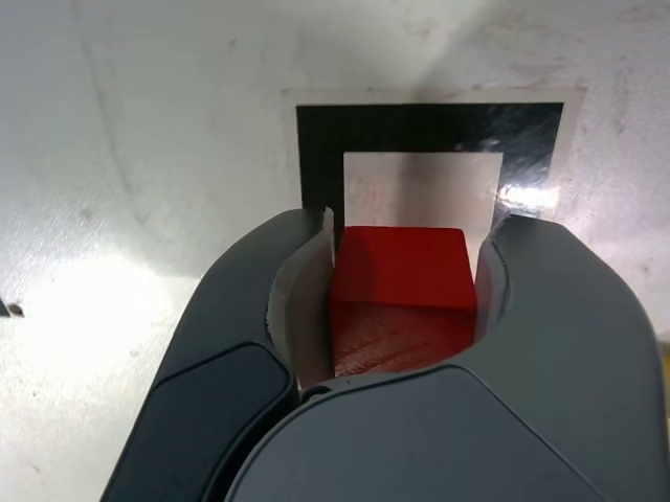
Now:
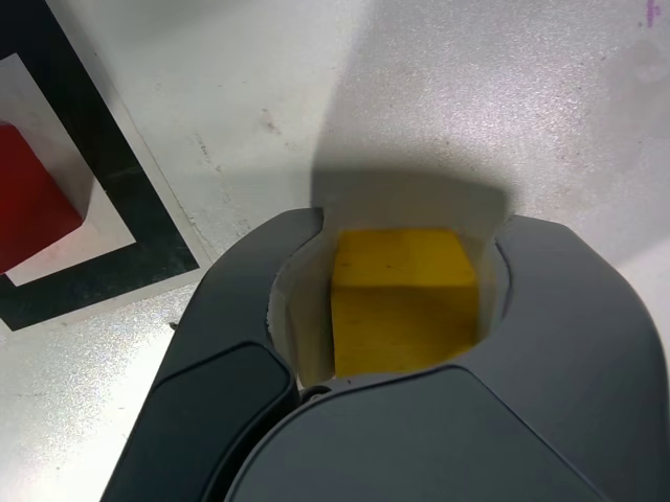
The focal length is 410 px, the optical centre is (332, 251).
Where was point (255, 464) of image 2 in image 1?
on the gripper
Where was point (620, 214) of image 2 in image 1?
out of view
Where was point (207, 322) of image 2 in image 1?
on the gripper
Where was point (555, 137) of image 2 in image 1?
out of view
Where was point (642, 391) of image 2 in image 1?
on the gripper
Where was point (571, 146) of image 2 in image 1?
out of view
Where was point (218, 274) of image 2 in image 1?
on the gripper
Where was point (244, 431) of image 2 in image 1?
on the gripper
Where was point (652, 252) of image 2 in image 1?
out of view
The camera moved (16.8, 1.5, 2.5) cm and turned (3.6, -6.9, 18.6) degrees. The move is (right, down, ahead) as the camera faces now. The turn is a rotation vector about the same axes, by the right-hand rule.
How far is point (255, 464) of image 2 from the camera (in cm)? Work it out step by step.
In image 1: it moves with the camera, so can't triangulate
Depth ≈ 5.5 cm
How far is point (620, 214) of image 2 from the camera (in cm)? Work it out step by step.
In image 1: out of view, so can't triangulate
Depth ≈ 13.4 cm
